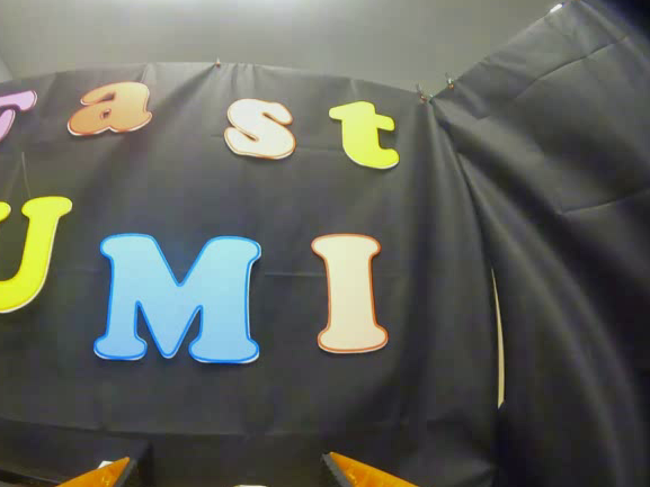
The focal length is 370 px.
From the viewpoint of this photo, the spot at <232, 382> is 0.594 m away.
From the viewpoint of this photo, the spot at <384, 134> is 0.979 m away.
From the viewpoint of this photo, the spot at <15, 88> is 0.754 m away.
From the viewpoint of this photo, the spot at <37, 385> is 0.466 m away.
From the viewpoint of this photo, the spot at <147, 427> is 0.509 m away.
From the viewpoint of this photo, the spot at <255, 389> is 0.602 m away.
